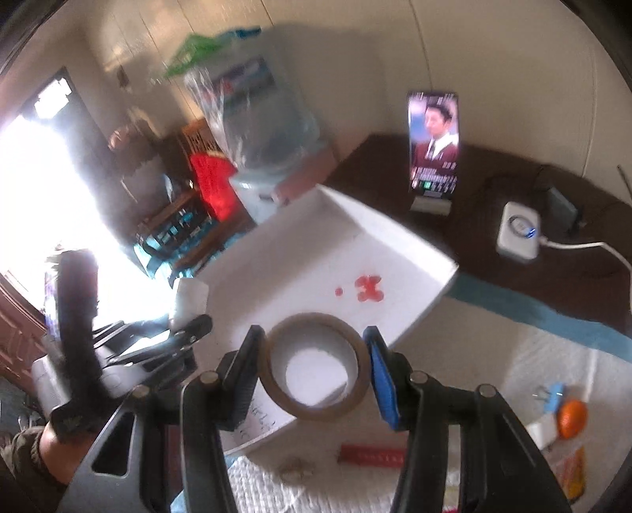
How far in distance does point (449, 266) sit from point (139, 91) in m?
2.065

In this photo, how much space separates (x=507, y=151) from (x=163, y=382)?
0.676 metres

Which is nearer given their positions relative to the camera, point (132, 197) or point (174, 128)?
point (174, 128)

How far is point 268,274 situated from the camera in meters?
0.343

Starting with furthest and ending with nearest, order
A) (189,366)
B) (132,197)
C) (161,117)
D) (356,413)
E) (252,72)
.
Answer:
(132,197)
(161,117)
(252,72)
(356,413)
(189,366)

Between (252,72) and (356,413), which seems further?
(252,72)

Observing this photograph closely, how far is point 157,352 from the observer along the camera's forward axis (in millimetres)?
140

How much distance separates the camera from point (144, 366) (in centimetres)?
12.6

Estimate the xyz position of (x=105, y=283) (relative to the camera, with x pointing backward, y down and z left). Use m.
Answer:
(-1.740, 0.175, 2.055)

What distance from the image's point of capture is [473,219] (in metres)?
0.285

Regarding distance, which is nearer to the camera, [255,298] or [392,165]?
[255,298]

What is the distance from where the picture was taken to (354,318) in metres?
0.261

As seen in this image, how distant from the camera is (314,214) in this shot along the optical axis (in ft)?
1.275

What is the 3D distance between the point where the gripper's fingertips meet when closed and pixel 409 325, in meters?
0.108

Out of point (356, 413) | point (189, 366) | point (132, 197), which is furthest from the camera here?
point (132, 197)

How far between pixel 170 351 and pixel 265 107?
57.5 cm

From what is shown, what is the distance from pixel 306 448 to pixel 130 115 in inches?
105.57

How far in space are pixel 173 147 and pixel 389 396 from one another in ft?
5.642

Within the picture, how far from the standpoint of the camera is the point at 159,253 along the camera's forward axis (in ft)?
4.053

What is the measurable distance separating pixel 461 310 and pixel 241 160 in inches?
24.58

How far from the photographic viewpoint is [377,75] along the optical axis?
435 millimetres

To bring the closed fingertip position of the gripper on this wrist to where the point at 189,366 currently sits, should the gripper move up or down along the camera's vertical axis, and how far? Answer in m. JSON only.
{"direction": "down", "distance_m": 0.032}

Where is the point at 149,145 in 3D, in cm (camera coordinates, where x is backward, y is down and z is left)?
(-160.2, -107.5, 146.1)

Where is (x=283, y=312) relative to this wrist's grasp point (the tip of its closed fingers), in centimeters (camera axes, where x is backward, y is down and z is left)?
(-16.6, 2.1, 3.9)

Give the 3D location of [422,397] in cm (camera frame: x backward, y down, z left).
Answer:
(-6.3, 4.1, -3.4)

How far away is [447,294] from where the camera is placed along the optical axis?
0.785ft

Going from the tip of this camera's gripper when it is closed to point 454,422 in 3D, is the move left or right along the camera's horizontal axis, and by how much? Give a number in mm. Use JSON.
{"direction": "right", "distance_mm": 46}
